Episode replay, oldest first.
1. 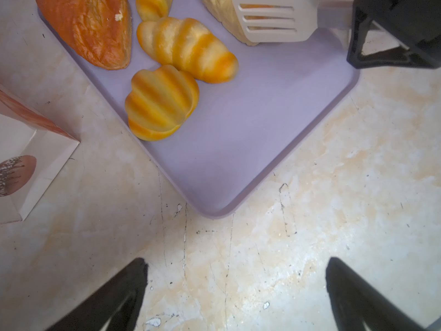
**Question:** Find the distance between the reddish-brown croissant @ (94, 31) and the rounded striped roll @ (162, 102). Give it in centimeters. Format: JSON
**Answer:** {"estimate_cm": 12.9}

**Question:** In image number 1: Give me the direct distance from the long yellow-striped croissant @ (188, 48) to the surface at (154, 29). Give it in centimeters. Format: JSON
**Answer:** {"estimate_cm": 4.8}

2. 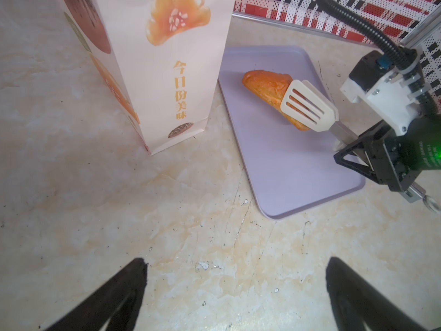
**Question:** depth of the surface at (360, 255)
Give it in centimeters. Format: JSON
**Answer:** {"estimate_cm": 34.2}

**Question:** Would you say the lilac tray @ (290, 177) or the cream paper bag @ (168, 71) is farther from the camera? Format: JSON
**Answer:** {"estimate": "lilac tray"}

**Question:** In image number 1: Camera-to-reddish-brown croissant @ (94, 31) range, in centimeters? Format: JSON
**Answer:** {"estimate_cm": 23.2}

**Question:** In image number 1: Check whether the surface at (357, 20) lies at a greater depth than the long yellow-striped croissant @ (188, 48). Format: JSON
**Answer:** {"estimate": false}

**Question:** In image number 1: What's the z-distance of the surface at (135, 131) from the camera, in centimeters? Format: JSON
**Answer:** {"estimate_cm": 22.3}

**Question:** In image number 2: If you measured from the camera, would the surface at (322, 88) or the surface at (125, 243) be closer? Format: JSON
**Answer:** {"estimate": "surface at (125, 243)"}

